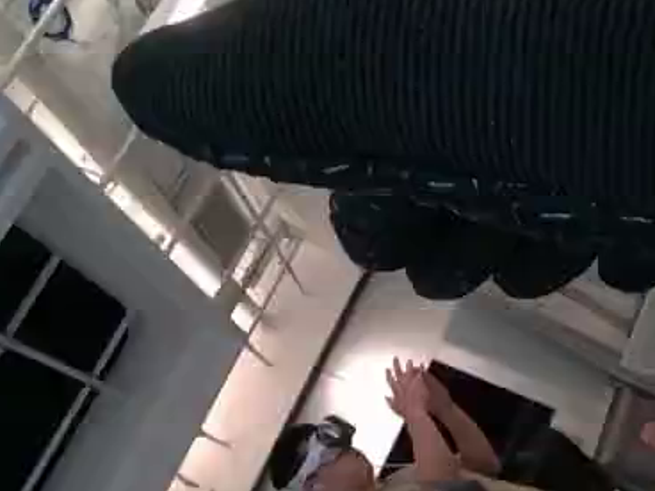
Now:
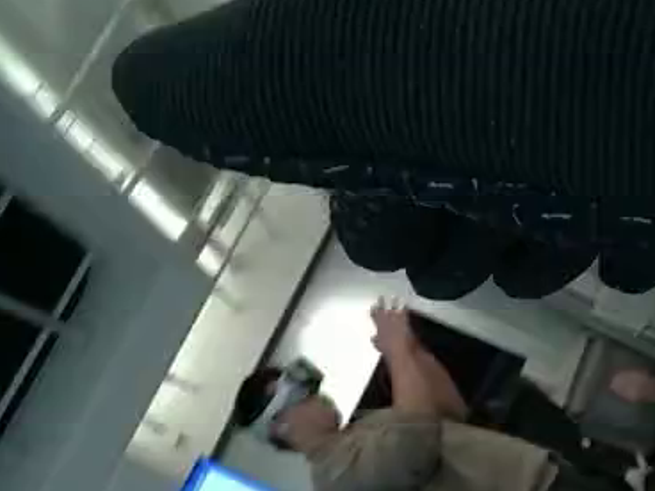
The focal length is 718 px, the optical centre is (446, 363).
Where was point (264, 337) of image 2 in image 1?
[293, 393]
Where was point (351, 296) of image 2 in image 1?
[376, 352]
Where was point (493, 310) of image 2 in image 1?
[519, 361]
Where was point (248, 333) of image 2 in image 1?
[278, 389]
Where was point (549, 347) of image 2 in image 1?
[577, 399]
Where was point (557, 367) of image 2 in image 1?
[586, 418]
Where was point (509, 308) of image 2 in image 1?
[536, 357]
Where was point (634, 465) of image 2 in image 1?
out of view
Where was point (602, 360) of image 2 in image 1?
[631, 410]
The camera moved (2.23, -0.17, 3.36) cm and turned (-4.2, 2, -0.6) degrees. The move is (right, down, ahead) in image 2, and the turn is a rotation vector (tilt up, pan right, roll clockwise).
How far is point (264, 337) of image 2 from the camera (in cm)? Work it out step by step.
In image 1: (293, 393)
Lens distortion: small
With the camera's turn undone = (293, 393) rotated by (4.2, -2, 0.6) degrees = (267, 339)
Shift in x = 267 - 264 = 3 px, too small to triangulate
Estimated depth ≈ 454.7 cm
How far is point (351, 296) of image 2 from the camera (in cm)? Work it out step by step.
In image 1: (376, 352)
Lens distortion: small
With the camera's turn undone = (376, 352) rotated by (4.2, -2, 0.6) degrees = (351, 298)
Shift in y = 298 - 296 = 2 px, too small to triangulate
Estimated depth ≈ 459.4 cm
